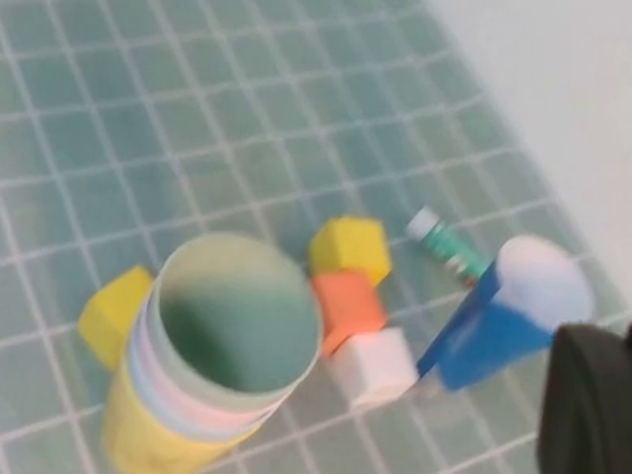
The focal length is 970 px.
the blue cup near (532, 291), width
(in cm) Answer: The blue cup near (532, 291): about 4.7 cm.
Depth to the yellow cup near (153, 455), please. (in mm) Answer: About 464 mm from the camera.
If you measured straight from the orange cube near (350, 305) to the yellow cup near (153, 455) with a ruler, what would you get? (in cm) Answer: It's about 16.1 cm.
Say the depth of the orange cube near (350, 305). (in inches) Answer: 22.5 in, roughly.
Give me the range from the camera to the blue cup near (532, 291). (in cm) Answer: It's 52.1 cm away.
